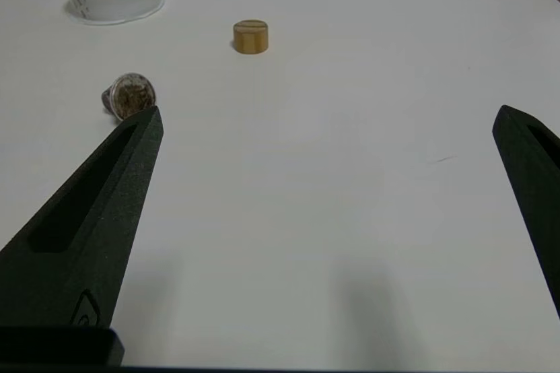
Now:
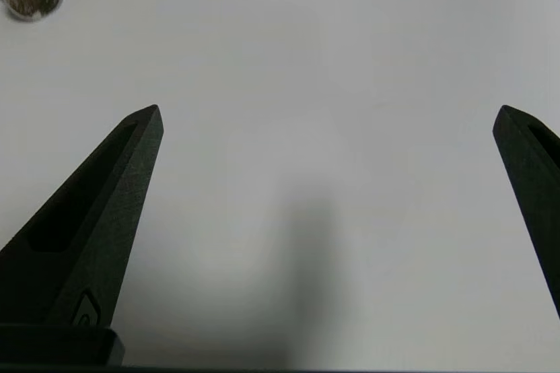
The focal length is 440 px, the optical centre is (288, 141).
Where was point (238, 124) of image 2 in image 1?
[309, 186]
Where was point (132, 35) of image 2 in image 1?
[212, 126]
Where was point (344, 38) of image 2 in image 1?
[401, 109]
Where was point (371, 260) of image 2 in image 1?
[458, 299]
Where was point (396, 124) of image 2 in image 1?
[463, 174]
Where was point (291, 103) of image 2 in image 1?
[356, 165]
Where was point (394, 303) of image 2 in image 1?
[492, 342]
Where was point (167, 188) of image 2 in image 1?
[247, 243]
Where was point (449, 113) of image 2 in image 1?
hidden
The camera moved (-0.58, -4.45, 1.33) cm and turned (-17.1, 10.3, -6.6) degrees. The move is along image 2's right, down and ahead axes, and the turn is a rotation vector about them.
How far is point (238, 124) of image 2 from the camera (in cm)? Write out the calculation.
Match in image 1: (309, 186)
Lens distortion: small
Corrected for the turn = (309, 186) rotated by (17.1, -10.3, 6.6) degrees = (231, 51)
Disparity in y = 51 - 124 = -73 px
Pixels from centre = 51 - 141 = -90 px
Depth = (focal length * move down - pixels from centre * move ahead) / disparity = (440 * (-4.45) - (-90) * 1.33) / (-73) = (-1958 - (-119.7)) / (-73) = -1838.3 / (-73) = 25.2 cm
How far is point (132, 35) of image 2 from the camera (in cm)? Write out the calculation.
Match in image 1: (212, 126)
Lens distortion: small
Corrected for the turn = (212, 126) rotated by (17.1, -10.3, 6.6) degrees = (130, -30)
Disparity in y = -30 - 35 = -65 px
Pixels from centre = -30 - 141 = -171 px
Depth = (focal length * move down - pixels from centre * move ahead) / disparity = (440 * (-4.45) - (-171) * 1.33) / (-65) = (-1958 - (-227.43)) / (-65) = -1730.57 / (-65) = 26.6 cm
